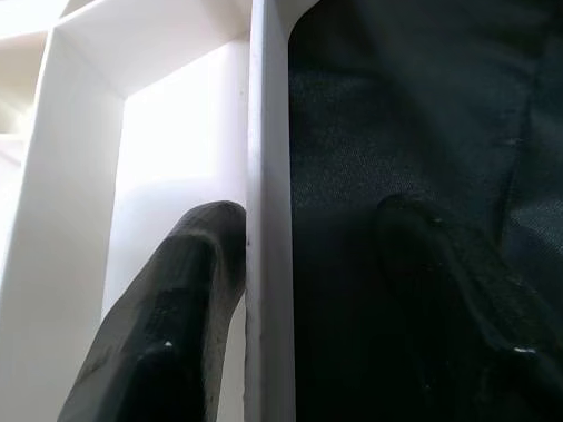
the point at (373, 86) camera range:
0.124 m
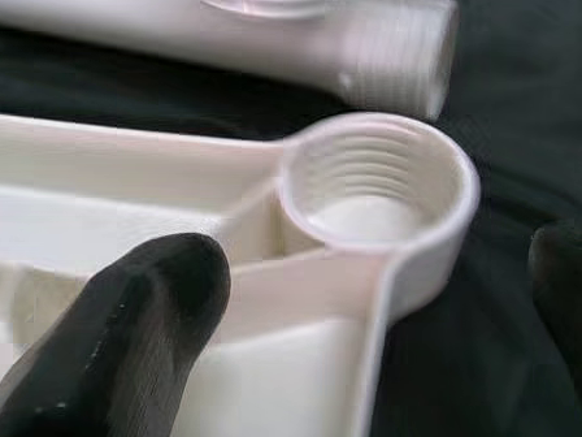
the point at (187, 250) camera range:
0.092 m
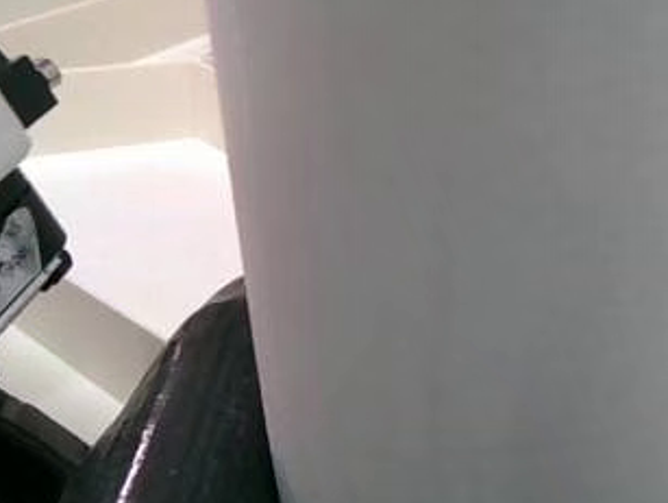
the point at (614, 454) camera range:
0.055 m
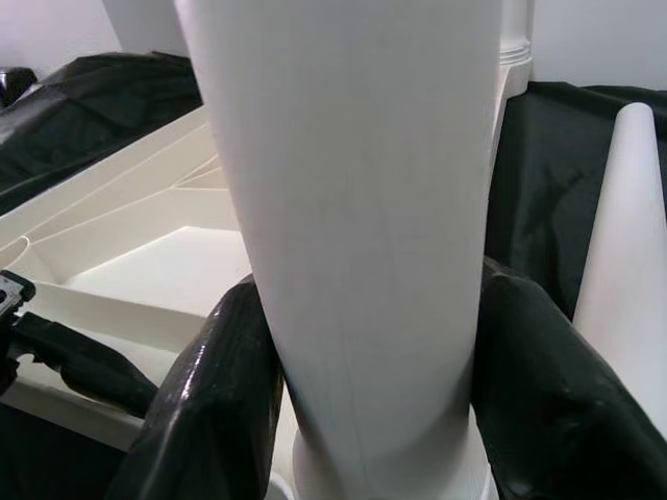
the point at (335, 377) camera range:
0.064 m
